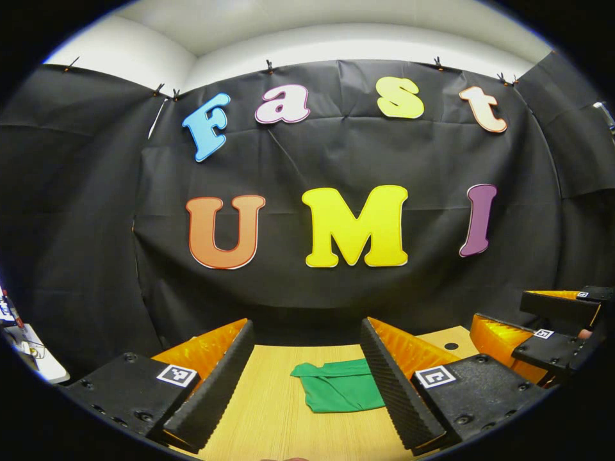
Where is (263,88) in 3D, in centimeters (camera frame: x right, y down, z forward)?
(-18.0, -66.1, 63.2)

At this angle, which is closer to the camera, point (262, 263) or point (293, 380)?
point (293, 380)

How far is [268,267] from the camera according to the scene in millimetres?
645

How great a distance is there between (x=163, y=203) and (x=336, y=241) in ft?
2.179

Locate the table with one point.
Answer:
(277, 410)

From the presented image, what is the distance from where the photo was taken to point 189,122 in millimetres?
652

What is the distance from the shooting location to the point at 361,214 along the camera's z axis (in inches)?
24.05

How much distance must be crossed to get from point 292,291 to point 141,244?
25.41 inches

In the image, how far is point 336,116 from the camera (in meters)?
0.600

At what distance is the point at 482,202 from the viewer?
0.549m

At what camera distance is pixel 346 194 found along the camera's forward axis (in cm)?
61.4

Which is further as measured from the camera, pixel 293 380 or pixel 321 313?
pixel 321 313

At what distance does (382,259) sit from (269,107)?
0.734 m

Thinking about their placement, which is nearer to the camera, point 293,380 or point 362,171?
point 293,380

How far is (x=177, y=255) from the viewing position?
0.645 metres

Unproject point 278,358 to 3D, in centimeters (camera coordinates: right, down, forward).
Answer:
(-9.3, 46.6, 53.3)

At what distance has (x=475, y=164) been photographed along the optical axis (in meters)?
0.550

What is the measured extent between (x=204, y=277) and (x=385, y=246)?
62.6 centimetres
